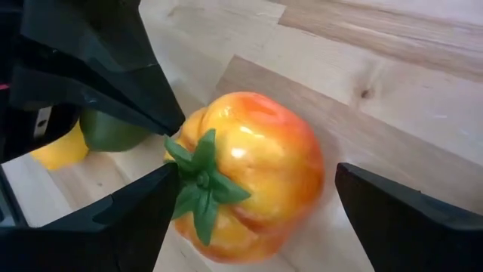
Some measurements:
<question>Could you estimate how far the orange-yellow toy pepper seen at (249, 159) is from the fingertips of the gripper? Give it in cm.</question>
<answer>1.5 centimeters</answer>
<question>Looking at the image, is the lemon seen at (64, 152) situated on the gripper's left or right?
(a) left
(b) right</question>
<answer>(a) left</answer>
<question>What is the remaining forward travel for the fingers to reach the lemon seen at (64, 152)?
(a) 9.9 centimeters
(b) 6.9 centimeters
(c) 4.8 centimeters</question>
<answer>(a) 9.9 centimeters</answer>
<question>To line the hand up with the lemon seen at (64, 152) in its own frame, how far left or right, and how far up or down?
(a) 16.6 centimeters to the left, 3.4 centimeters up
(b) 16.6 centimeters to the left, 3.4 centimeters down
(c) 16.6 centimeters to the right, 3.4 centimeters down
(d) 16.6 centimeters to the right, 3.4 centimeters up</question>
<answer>(b) 16.6 centimeters to the left, 3.4 centimeters down</answer>
